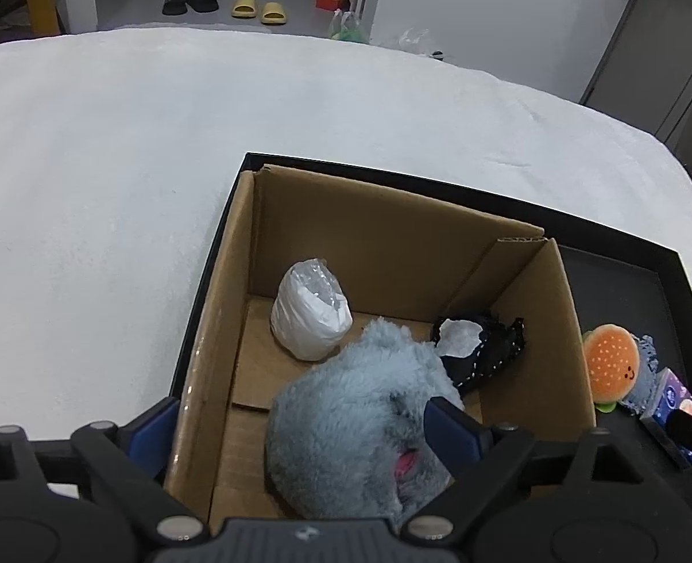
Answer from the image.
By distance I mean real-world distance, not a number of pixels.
How far are the point at [336, 451] and the point at [311, 411] from each other?
Answer: The estimated distance from the point at [311, 411] to the point at [336, 451] is 18 millimeters.
Depth reading at the point at [430, 155]?
Answer: The point at [430, 155] appears at a camera distance of 405 millimeters.
How far away from the viewer does the point at [311, 411] sit?
Answer: The camera sees the point at [311, 411] at a depth of 155 millimeters.
Which is farther out, the point at [249, 301] or the point at [471, 54]?
Answer: Ranking the point at [249, 301] and the point at [471, 54] by depth, the farther comes out as the point at [471, 54].
Guess how far the point at [336, 451] is from the lens.
Answer: Along the camera's viewing axis, the point at [336, 451] is 146 millimeters out.
What depth would a depth sensor at the camera report for the point at [380, 1]?
Answer: The camera sees the point at [380, 1] at a depth of 1232 millimeters.
How far are the point at [471, 54] and the point at [520, 473] from each other?
Answer: The segment joining the point at [471, 54] and the point at [520, 473] has a length of 1632 millimeters.
From the camera, how far is the point at [520, 473]?
Answer: The point at [520, 473] lies at roughly 82 millimeters from the camera.
